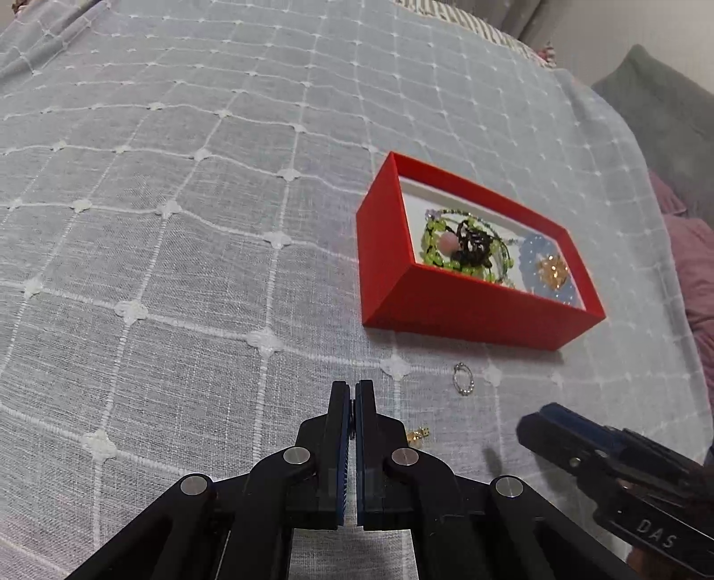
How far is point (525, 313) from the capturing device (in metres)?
0.181

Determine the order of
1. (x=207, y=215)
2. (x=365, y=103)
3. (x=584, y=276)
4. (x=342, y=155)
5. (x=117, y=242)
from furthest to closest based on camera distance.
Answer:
(x=365, y=103)
(x=342, y=155)
(x=584, y=276)
(x=207, y=215)
(x=117, y=242)

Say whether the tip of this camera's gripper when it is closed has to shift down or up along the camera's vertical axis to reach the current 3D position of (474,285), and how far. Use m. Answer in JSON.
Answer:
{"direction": "up", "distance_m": 0.041}

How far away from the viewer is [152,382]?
0.125m

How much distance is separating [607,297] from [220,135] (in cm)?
45.9

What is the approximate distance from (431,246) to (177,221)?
0.501ft

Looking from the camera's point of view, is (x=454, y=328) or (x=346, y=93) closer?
(x=454, y=328)

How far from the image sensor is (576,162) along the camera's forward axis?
0.512 metres

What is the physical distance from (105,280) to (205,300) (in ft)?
0.203

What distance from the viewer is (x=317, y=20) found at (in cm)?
44.4

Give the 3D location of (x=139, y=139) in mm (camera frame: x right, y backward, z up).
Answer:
(-181, -202, 132)

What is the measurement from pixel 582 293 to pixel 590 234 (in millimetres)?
277

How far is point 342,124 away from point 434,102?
244 mm

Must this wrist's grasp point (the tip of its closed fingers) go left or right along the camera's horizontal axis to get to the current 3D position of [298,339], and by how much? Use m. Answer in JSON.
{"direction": "left", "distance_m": 0.030}

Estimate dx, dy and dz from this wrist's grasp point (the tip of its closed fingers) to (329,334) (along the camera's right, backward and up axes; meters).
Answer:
(-0.015, -0.042, 0.016)

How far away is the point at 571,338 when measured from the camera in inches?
8.60

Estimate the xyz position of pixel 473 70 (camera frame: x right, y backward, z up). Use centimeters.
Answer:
(23.0, -50.3, 45.5)

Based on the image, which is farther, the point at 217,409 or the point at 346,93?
the point at 346,93

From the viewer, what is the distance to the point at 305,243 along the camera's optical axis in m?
0.200

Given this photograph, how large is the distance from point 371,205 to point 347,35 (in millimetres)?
486

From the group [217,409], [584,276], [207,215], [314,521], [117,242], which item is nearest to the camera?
[314,521]

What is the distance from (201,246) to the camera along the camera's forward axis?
0.172 meters

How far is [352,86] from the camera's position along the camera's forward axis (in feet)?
1.257

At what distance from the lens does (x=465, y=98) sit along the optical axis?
1.566ft

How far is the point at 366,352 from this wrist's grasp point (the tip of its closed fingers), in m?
0.045

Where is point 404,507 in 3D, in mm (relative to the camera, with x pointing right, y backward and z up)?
(11, -63, -47)

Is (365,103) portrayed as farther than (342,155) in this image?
Yes
